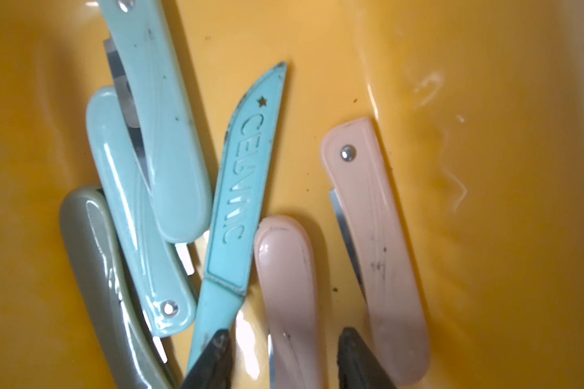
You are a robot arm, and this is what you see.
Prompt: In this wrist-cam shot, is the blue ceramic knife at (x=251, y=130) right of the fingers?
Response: no

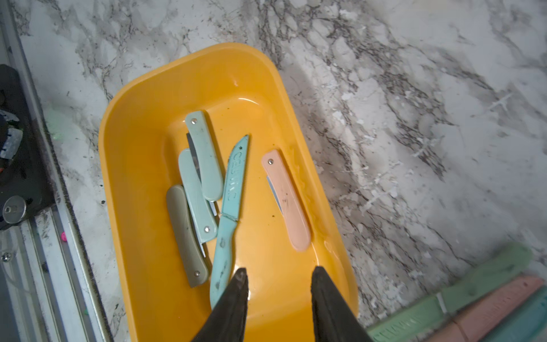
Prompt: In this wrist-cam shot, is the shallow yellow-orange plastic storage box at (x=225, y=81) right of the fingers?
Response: no

